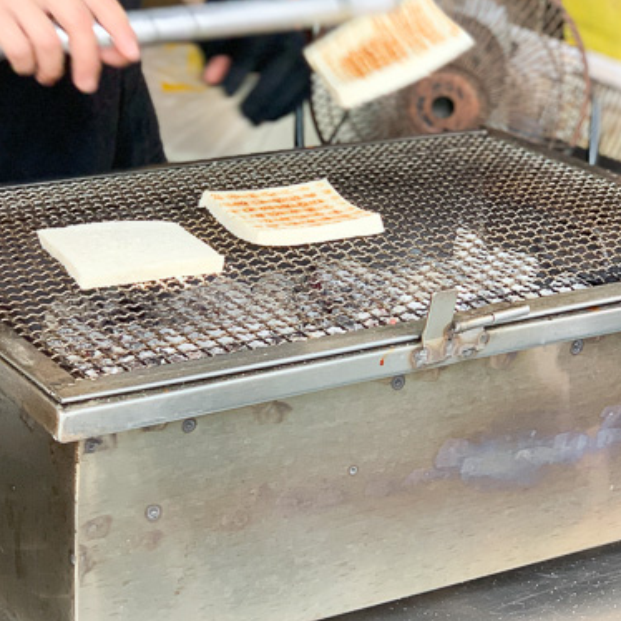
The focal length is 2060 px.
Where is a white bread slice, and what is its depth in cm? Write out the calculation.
Pixel: (128, 253)
Endpoints: (42, 246), (223, 256)
Apparent size = √((223 - 42)² + (256 - 246)²) = 181 px
Real size ≈ 11.6 cm
Distance = focal length × real size / apparent size = 2060 × 11.6 / 181 = 132.0 cm
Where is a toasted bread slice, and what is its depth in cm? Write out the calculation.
Pixel: (291, 215)
Endpoints: (201, 206), (382, 221)
Apparent size = √((382 - 201)² + (221 - 206)²) = 182 px
Real size ≈ 12.3 cm
Distance = focal length × real size / apparent size = 2060 × 12.3 / 182 = 139.2 cm
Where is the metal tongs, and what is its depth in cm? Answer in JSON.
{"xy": [201, 20], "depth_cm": 136.2}
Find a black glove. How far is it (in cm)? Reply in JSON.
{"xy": [263, 62], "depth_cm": 151.5}
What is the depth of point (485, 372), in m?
1.304
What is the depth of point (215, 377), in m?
1.185
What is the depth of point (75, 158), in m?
1.830
